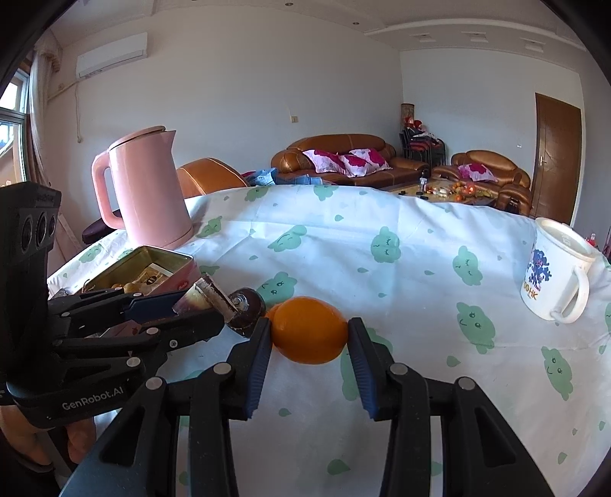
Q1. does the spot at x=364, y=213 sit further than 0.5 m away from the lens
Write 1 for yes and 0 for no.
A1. 0

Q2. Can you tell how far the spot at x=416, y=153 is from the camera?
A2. about 3.31 m

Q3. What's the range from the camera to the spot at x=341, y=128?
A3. about 2.99 m

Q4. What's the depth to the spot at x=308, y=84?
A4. about 2.43 m

